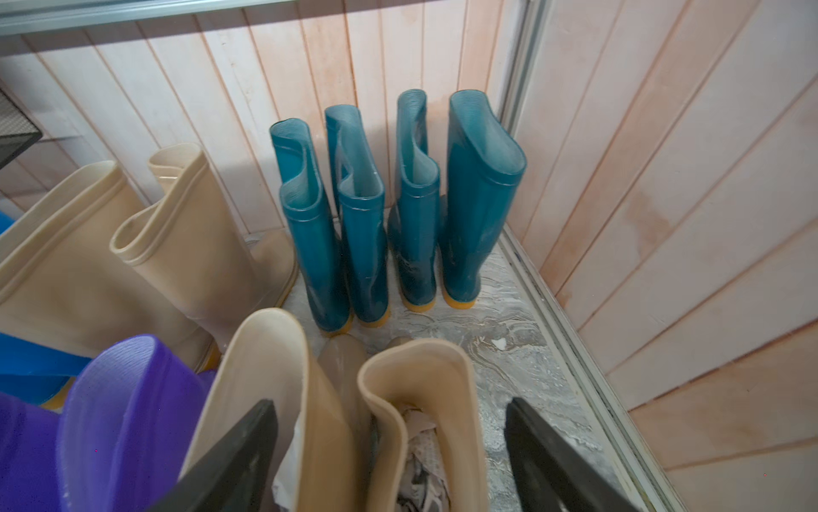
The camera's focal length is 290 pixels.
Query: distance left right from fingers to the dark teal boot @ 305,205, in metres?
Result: left 0.083m
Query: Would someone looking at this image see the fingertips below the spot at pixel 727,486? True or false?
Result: false
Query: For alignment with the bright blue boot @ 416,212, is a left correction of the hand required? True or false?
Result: false
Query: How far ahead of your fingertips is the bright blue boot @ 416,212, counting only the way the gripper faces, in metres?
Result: 0.207m
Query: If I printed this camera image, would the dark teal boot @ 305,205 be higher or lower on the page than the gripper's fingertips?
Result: higher
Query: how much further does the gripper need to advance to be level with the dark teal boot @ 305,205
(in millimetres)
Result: 193mm
